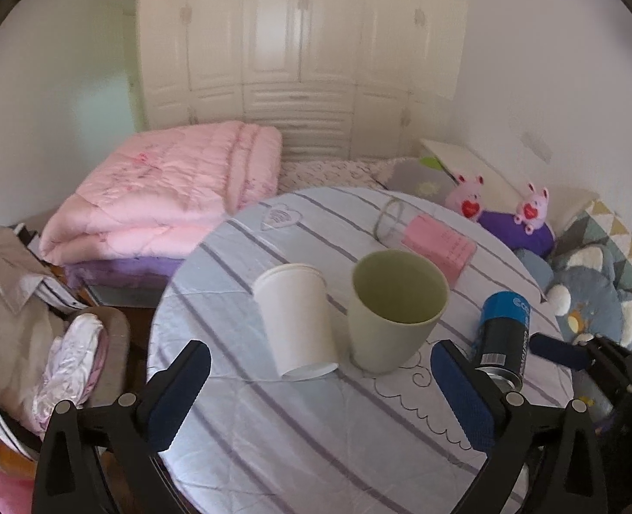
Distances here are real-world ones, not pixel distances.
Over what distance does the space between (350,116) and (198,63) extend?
1.173 metres

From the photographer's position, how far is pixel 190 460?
0.161 meters

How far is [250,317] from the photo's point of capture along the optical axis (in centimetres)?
27.5

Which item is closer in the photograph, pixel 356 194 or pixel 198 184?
pixel 356 194

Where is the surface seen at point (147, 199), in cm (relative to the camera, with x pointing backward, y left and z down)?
(-71.5, 53.6, -18.6)

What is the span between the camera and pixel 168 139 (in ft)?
3.736

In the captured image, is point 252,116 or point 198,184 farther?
point 252,116

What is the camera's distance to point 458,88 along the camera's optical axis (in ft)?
4.966

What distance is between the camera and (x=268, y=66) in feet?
4.751

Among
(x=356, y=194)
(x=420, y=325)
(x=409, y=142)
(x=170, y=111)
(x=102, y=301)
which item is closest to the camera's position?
(x=420, y=325)

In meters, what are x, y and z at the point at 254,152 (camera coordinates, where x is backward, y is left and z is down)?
(-1.130, 0.278, -0.473)

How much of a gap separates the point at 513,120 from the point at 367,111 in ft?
3.368

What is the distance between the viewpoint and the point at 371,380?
23.1 cm

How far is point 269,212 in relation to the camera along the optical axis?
410 mm

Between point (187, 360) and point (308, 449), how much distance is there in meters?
0.158

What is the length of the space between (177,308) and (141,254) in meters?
0.652

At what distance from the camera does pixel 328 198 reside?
0.446 m
